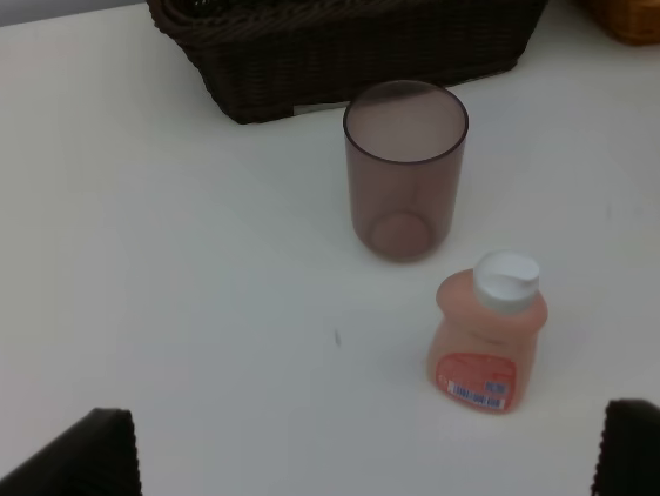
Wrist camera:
- i need the depth for the spot at (278, 324)
Answer in a sentence.
- It's 435 mm away.
- i need the depth for the spot at (372, 484)
Answer in a sentence.
- It's 370 mm away.
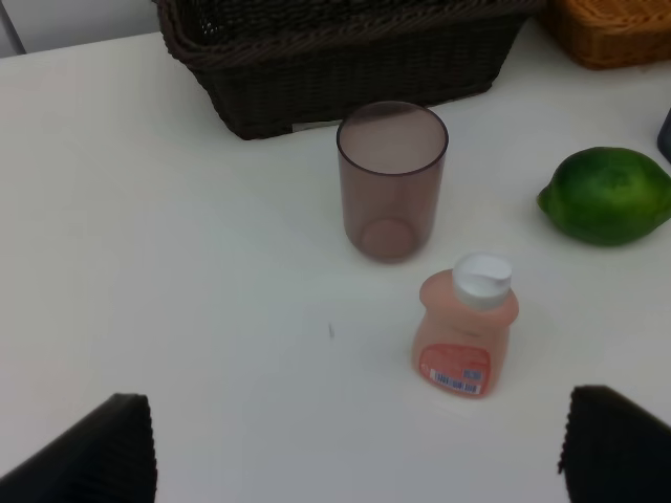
- i need the depth for the spot at (120, 136)
Answer in a sentence.
- It's 556 mm away.
- i need the depth for the spot at (461, 249)
Answer in a sentence.
- It's 468 mm away.
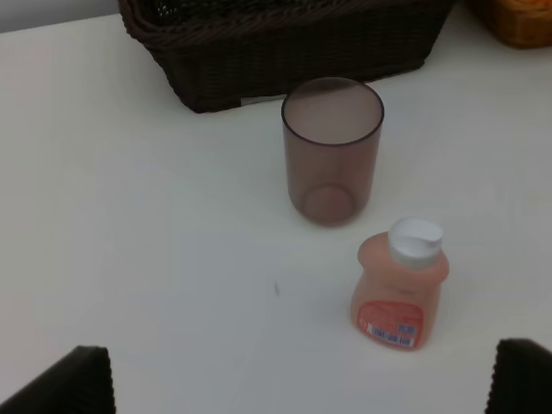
- i need the depth for the spot at (180, 205)
Answer in a sentence.
- It's 481 mm away.
- i need the depth for the spot at (192, 329)
Answer in a sentence.
- It's 408 mm away.
